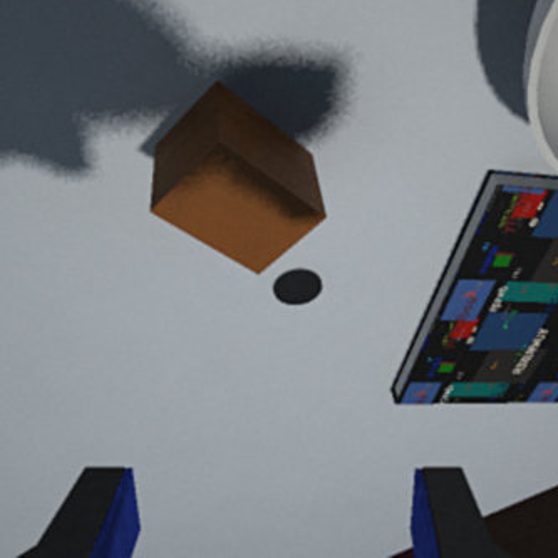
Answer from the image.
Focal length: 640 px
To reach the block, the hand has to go left.
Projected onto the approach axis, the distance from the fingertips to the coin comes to 172 mm.
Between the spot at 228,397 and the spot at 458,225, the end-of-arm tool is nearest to the spot at 458,225.
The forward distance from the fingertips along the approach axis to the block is 99 mm.
